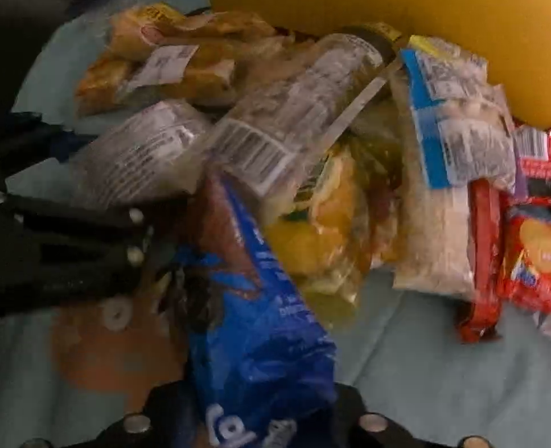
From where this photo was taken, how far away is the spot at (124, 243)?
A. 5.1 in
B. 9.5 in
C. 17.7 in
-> A. 5.1 in
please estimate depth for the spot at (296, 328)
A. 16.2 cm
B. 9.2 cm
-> B. 9.2 cm
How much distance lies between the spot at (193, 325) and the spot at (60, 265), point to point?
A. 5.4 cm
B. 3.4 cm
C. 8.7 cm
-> A. 5.4 cm
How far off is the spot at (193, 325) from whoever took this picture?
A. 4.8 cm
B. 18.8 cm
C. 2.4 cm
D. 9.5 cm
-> D. 9.5 cm
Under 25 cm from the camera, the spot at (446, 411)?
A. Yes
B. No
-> A. Yes
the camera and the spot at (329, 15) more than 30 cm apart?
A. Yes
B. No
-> B. No
